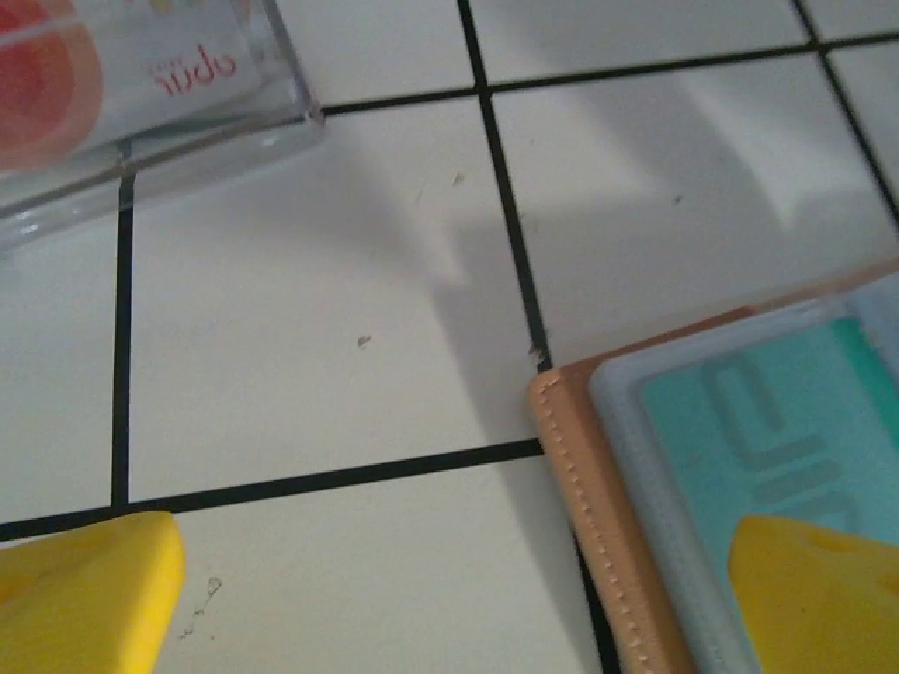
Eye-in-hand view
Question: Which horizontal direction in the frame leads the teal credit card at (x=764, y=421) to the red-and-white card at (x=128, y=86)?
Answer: left

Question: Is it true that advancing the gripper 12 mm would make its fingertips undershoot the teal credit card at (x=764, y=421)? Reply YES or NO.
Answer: YES

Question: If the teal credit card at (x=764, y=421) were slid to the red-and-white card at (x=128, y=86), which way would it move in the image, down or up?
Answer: up

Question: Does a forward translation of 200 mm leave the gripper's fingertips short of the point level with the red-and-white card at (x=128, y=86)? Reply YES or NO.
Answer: NO

